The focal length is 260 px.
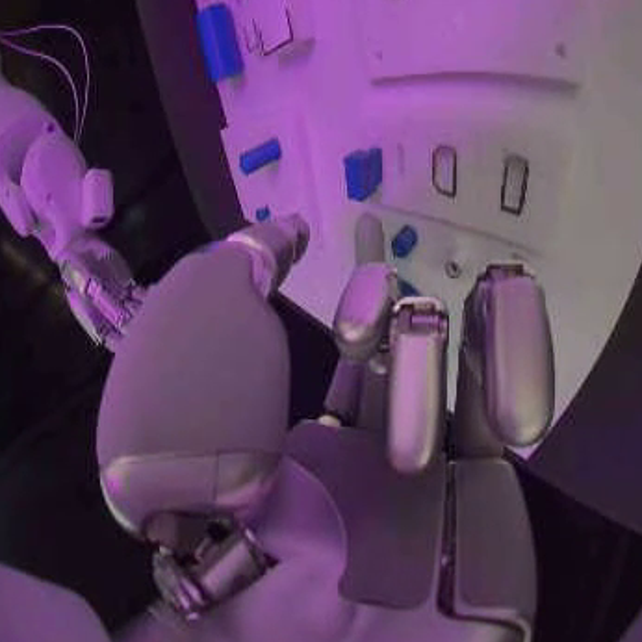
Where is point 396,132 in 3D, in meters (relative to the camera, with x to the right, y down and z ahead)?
(0.044, -0.085, 0.124)

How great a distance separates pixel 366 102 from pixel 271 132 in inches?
4.08

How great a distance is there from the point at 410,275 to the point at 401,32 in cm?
12.8

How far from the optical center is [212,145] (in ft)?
0.958

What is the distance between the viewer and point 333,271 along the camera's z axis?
0.245m

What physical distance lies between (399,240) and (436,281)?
0.135 ft

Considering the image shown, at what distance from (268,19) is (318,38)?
1.51 inches

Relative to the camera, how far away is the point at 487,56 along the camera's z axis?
0.227 ft

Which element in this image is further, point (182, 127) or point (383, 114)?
point (182, 127)

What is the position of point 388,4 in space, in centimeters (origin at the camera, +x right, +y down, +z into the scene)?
(3.6, -12.4, 8.2)

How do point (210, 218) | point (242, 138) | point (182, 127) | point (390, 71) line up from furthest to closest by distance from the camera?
point (210, 218) → point (182, 127) → point (242, 138) → point (390, 71)

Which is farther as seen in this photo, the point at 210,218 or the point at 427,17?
the point at 210,218

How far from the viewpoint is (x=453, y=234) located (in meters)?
0.136

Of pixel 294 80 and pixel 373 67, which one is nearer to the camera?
pixel 373 67

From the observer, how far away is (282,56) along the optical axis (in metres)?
0.148

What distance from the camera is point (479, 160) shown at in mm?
99

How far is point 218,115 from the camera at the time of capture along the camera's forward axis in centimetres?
24.8

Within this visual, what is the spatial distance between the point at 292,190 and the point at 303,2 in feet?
0.407

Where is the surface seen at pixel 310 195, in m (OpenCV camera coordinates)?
(-0.008, -0.083, 0.198)

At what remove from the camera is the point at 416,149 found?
0.396ft

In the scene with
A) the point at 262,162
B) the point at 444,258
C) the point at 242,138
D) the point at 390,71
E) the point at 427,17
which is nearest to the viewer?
the point at 427,17

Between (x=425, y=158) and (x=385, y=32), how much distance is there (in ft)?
0.196

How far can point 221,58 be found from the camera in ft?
0.537
